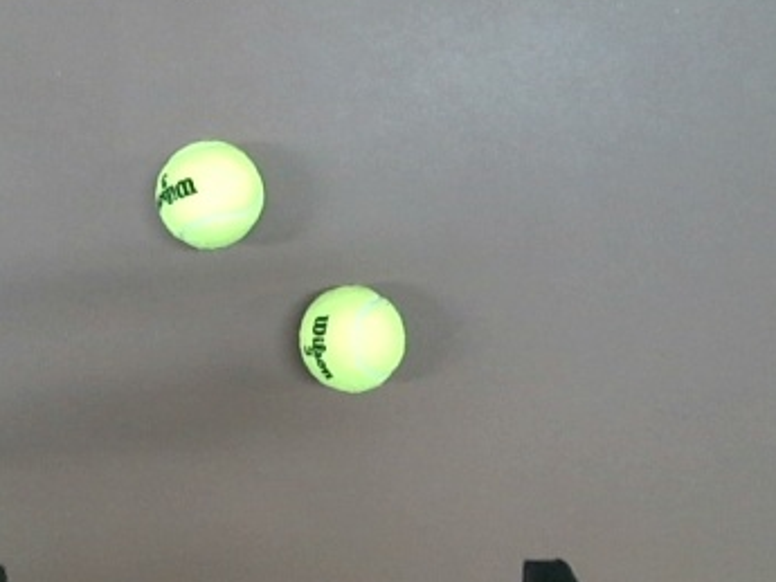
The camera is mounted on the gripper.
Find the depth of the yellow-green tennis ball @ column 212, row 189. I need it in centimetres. 52.6 centimetres
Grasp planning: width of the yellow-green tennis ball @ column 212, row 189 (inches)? 2.5 inches
